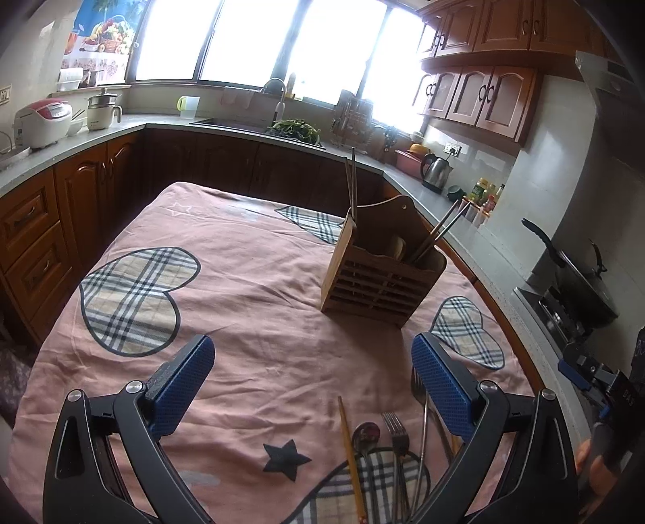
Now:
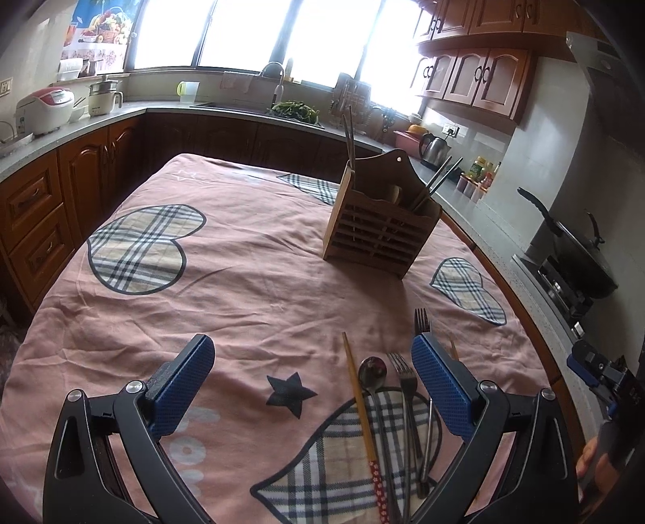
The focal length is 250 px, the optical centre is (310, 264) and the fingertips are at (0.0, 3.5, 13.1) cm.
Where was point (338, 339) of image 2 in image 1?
[334, 402]
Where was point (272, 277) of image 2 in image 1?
[268, 337]
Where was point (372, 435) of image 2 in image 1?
[362, 493]
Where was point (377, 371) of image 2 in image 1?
[370, 439]
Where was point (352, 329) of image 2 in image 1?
[347, 390]
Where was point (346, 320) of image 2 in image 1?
[342, 381]
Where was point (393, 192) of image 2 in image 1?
[396, 244]
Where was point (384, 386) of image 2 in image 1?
[376, 447]
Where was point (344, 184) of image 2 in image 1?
[345, 237]
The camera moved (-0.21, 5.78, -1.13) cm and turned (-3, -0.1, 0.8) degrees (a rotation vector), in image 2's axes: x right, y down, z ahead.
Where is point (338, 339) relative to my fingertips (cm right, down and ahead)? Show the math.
Same point in image 1: (334, 402)
Lens distortion: too large to triangulate
Depth ~ 26.4 cm
Right of the camera ~ 3.1 cm
Down from the camera ~ 8.2 cm
From the fingertips = (right, down, depth) - fingertips = (3.1, 8.2, 26.4) - (0.0, 3.5, 13.1) = (3.1, 4.7, 13.3) cm
Would the fingertips close on that exact spot? no
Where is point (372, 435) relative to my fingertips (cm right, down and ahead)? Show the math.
Same point in image 1: (362, 493)
Lens distortion: too large to triangulate
Depth ~ 18.4 cm
Right of the camera ~ 5.6 cm
Down from the camera ~ 15.6 cm
From the fingertips = (right, down, depth) - fingertips = (5.6, 15.6, 18.4) - (0.0, 3.5, 13.1) = (5.6, 12.1, 5.3) cm
Would the fingertips close on that exact spot? no
